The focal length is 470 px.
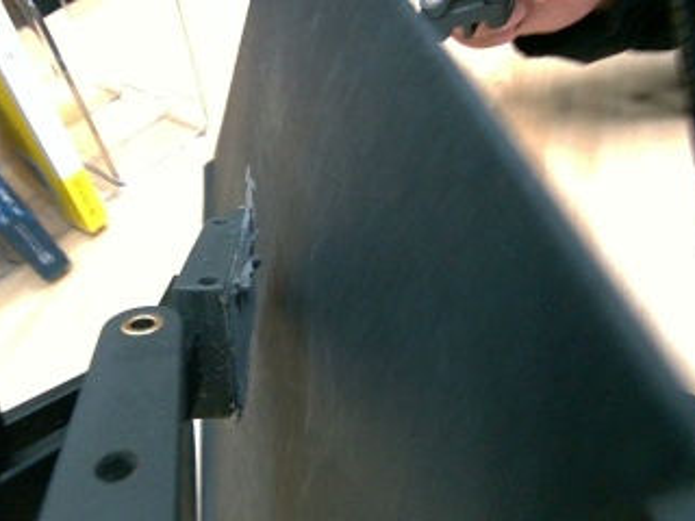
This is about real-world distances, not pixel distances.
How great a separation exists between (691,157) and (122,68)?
0.433m

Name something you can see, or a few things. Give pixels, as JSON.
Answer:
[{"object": "black cover", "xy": [450, 270]}]

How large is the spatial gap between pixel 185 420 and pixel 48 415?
0.087 feet

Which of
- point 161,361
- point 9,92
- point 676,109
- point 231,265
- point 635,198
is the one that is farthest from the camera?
point 676,109

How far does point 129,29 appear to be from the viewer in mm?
456

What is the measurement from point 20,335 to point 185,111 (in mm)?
204

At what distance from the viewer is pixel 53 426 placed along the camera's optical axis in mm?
68

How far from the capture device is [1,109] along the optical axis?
213 millimetres

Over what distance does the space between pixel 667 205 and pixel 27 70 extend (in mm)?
333

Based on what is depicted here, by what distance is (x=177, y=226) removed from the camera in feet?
0.880

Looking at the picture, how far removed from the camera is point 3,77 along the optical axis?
7.34 inches

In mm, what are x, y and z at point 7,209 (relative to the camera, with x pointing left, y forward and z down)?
(156, 201, -23)

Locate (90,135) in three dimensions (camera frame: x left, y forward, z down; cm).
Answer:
(14.7, 25.6, -7.2)

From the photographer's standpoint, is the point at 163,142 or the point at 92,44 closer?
the point at 163,142

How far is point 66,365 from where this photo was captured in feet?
0.685

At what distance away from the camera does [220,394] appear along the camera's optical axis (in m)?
0.086

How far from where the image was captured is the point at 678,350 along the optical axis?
0.217 m

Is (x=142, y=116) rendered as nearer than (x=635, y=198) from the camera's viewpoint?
No
